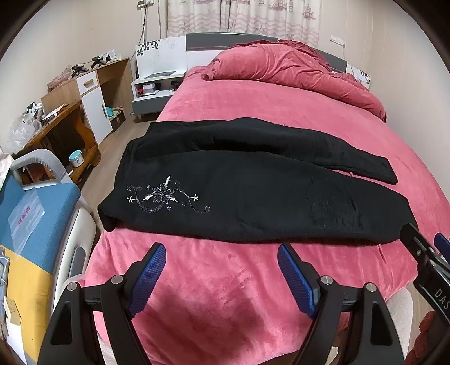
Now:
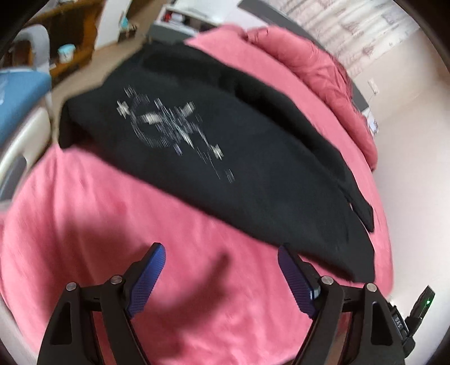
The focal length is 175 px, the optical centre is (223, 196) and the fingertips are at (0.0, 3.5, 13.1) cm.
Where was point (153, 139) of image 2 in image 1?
[152, 208]
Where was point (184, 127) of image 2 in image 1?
[169, 193]
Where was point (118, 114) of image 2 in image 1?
[129, 203]
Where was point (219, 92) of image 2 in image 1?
[187, 154]
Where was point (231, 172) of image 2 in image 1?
[208, 206]
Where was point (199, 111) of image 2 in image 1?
[176, 178]
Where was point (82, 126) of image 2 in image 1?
[113, 216]
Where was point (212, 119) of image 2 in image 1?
[186, 177]
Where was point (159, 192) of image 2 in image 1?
[166, 235]
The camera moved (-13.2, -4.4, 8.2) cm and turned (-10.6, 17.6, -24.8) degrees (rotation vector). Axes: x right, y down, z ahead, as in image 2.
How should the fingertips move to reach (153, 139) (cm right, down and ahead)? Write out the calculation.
Match in image 1: (152, 208)
Lens distortion: small
Corrected for the turn = (152, 208) rotated by (10.6, -17.6, 24.8) degrees = (87, 124)
Disparity in x = 87 − 153 = -66 px
Pixels from centre = 87 − 223 = -136 px
Depth = (focal length × move right − pixels from centre × move ahead) / disparity = (175 × (-13.2) − (-136) × 8.2) / (-66) = (-2310 − (-1115.2)) / (-66) = -1194.8 / (-66) = 18.1 cm
Right of the camera ≈ -7.9 cm
Down from the camera ≈ -6.5 cm
From the fingertips = (right, down, depth) − fingertips = (-7.9, -6.5, 18.1) − (0.0, 3.5, 13.1) = (-7.9, -10.0, 5.0) cm
Between the fingers? no
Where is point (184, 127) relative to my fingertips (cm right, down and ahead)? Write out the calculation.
Match in image 1: (169, 193)
Lens distortion: small
Corrected for the turn = (169, 193) rotated by (10.6, -17.6, 24.8) degrees = (116, 118)
Disparity in x = 116 − 184 = -68 px
Pixels from centre = 116 − 223 = -107 px
Depth = (focal length × move right − pixels from centre × move ahead) / disparity = (175 × (-13.2) − (-107) × 8.2) / (-68) = (-2310 − (-877.4)) / (-68) = -1432.6 / (-68) = 21.1 cm
Right of the camera ≈ -5.0 cm
Down from the camera ≈ -8.9 cm
From the fingertips = (right, down, depth) − fingertips = (-5.0, -8.9, 21.1) − (0.0, 3.5, 13.1) = (-5.0, -12.4, 8.0) cm
Between the fingers? no
